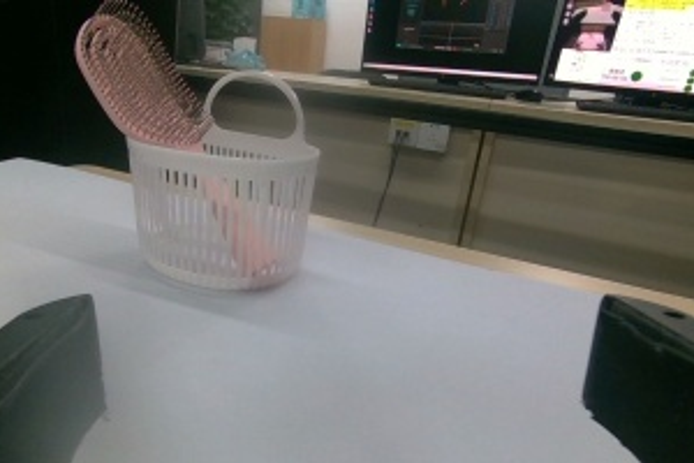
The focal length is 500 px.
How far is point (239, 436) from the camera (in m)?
0.226
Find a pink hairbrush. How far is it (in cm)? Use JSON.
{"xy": [149, 103], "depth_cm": 36.8}
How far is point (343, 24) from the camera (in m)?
2.985
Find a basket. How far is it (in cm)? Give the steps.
Pixel: (225, 190)
Edge pixels: (135, 192), (315, 172)
Size in the image = √((315 − 135)² + (192 − 172)²) = 181 px
Physical size ≈ 12.5 cm
Depth = focal length × physical size / size in the image = 500 × 12.5 / 181 = 34.5 cm
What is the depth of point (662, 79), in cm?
141.7
